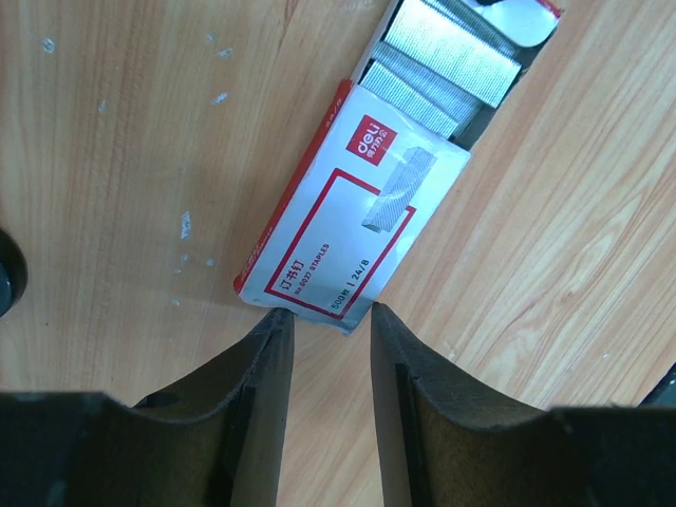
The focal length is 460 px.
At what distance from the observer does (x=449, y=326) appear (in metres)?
0.167

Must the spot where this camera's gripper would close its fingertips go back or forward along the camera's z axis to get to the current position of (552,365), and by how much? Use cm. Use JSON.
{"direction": "forward", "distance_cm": 3.7}

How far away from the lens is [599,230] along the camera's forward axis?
158 millimetres

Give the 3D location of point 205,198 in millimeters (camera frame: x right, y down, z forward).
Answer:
(-38, -16, 129)

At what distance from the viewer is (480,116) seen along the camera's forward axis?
0.122 metres

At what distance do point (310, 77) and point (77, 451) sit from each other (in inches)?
4.19

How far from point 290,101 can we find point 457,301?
3.52 inches

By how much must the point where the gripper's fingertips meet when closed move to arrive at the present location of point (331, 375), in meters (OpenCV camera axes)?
(0.000, 0.026, 0.020)

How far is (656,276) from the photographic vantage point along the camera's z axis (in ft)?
0.565

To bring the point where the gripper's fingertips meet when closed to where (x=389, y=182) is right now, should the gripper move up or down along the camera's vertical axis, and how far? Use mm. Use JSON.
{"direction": "up", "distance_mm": 38}

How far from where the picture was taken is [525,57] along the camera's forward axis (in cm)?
11.5

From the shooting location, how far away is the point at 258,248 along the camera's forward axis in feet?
0.423

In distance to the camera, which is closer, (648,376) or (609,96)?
(609,96)

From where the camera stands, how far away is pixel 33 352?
14.3cm

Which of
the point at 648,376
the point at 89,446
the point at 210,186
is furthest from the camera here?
the point at 648,376

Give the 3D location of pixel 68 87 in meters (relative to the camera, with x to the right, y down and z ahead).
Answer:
(-0.066, -0.041, 0.110)

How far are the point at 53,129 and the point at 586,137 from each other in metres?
0.151

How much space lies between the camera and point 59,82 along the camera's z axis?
0.110m

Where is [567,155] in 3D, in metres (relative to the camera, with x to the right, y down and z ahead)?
(0.071, -0.030, 0.142)

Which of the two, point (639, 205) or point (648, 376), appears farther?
point (648, 376)

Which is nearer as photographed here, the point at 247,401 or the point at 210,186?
the point at 247,401

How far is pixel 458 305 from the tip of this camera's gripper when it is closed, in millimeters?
47

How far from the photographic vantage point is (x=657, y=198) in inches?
6.10

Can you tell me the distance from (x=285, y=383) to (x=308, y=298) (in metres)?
0.030

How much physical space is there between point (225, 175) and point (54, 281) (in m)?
0.061

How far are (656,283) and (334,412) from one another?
0.439 feet

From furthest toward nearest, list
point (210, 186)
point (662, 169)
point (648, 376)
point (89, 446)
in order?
point (648, 376) → point (662, 169) → point (210, 186) → point (89, 446)
